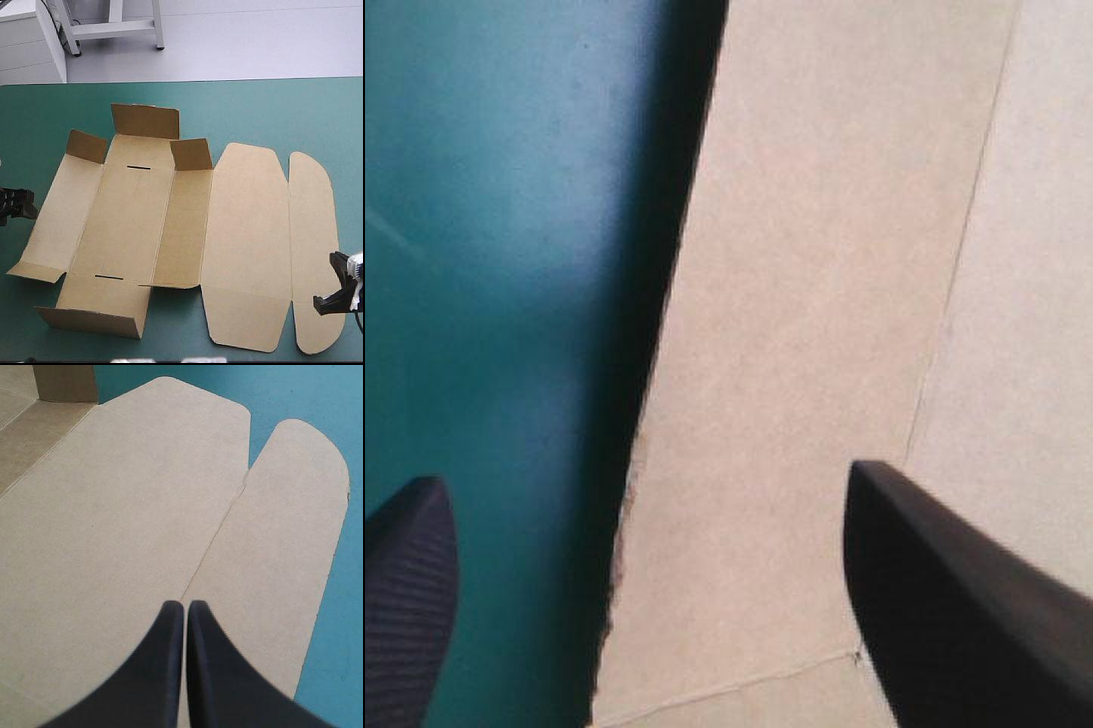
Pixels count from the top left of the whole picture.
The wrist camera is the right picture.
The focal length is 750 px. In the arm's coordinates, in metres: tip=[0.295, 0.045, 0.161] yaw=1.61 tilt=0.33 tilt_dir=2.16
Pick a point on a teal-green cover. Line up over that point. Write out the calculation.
Teal-green cover: pixel (391, 303)
Spot straight below the gripper: (558, 392)
Offset right in the picture ≈ -0.039 m
Offset up in the picture ≈ 0.027 m
Picture right, in the arm's axes = (cos(yaw), sin(yaw)) = (cos(1.61), sin(1.61)) = (-0.039, 0.999)
Picture up, in the arm's axes = (-sin(yaw), cos(yaw)) = (-0.999, -0.039)
Move = offset right * picture right + offset up * picture up = -0.039 * (-0.039, 0.999) + 0.027 * (-0.999, -0.039) = (-0.025, -0.040) m
New position = tip + move = (0.295, 0.045) + (-0.025, -0.040) = (0.270, 0.005) m
Distance to move = sqrt((-0.025)^2 + (-0.040)^2) = 0.047 m
Lined up before moving (within 0.02 m)? 0.047 >= 0.02, so no
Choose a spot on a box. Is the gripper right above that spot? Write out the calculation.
Box: pixel (814, 381)
Spot straight below the gripper: (558, 392)
Offset right in the picture ≈ 0.071 m
Offset up in the picture ≈ -0.003 m
Picture right, in the arm's axes = (cos(yaw), sin(yaw)) = (cos(1.61), sin(1.61)) = (-0.039, 0.999)
Picture up, in the arm's axes = (-sin(yaw), cos(yaw)) = (-0.999, -0.039)
Move = offset right * picture right + offset up * picture up = 0.071 * (-0.039, 0.999) + (-0.003) * (-0.999, -0.039) = (0.000, 0.071) m
New position = tip + move = (0.295, 0.045) + (0.000, 0.071) = (0.295, 0.116) m
Distance to move = sqrt(0.000^2 + 0.071^2) = 0.071 m
Lined up (within 0.02 m)? 0.071 >= 0.02, so no
